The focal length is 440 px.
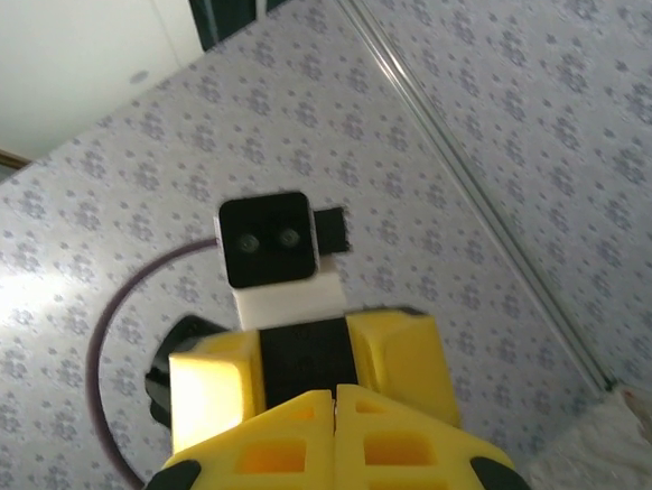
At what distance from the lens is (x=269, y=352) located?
0.18m

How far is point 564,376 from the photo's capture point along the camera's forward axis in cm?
86.1

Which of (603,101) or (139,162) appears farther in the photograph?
(139,162)

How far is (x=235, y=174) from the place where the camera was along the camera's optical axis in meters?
0.77

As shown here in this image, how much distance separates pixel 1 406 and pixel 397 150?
0.80m

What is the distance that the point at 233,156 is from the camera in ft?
2.53

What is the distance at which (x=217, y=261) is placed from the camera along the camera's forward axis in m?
0.76

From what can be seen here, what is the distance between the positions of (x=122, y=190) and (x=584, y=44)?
69.2cm

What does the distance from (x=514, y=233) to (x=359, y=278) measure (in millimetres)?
306

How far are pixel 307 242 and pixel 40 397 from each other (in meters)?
0.73

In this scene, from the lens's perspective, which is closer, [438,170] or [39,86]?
[438,170]

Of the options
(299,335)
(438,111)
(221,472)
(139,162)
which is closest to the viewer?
(221,472)

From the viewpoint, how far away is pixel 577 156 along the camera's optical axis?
575 millimetres

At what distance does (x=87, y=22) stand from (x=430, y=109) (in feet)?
7.05

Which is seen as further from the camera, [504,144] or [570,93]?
[504,144]

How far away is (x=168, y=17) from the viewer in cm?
258.9

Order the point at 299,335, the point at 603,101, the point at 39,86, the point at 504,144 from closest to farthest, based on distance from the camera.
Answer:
1. the point at 299,335
2. the point at 603,101
3. the point at 504,144
4. the point at 39,86

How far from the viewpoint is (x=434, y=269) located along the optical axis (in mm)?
823

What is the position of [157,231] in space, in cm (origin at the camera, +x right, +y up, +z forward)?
(-28.8, 2.3, 74.7)

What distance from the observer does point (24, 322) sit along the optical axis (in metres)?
0.71

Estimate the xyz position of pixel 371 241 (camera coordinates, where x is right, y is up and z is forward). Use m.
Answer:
(0.084, 0.006, 0.805)

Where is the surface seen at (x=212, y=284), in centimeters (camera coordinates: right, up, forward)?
(-19.7, -6.8, 76.0)

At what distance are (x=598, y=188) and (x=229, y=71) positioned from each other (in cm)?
61.5
